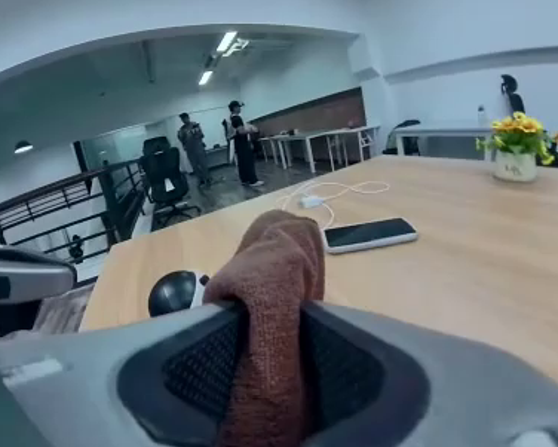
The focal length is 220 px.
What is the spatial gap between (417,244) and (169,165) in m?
2.884

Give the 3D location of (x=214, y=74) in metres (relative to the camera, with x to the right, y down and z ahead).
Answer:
(-1.710, -3.819, 4.900)

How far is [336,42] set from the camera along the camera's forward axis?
9.786 feet

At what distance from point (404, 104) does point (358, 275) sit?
3332 millimetres

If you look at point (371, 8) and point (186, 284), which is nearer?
point (186, 284)

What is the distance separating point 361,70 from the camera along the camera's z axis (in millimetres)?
2701

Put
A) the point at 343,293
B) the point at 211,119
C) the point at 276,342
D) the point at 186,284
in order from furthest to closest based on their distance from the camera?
the point at 211,119 → the point at 343,293 → the point at 186,284 → the point at 276,342

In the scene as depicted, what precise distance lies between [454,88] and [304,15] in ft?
6.639

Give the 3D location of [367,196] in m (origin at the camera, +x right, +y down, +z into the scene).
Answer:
(0.239, -0.068, 0.578)

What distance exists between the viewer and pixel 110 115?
4.470 m

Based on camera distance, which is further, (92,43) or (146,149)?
(146,149)

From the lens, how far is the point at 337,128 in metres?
3.868

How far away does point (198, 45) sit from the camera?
3.854m

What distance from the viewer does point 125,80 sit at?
14.210 ft

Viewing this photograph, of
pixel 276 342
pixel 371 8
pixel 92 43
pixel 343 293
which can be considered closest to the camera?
pixel 276 342

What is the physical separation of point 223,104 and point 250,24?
3.819 m

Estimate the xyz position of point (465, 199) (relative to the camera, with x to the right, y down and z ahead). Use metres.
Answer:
(0.431, -0.041, 0.428)

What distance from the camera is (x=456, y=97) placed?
6.503 feet

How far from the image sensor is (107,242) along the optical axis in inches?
86.20

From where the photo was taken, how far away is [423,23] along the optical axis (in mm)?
1755

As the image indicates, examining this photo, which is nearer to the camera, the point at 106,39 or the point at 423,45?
the point at 106,39

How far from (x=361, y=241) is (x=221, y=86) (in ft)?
20.150

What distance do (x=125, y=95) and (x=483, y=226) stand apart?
6798 millimetres
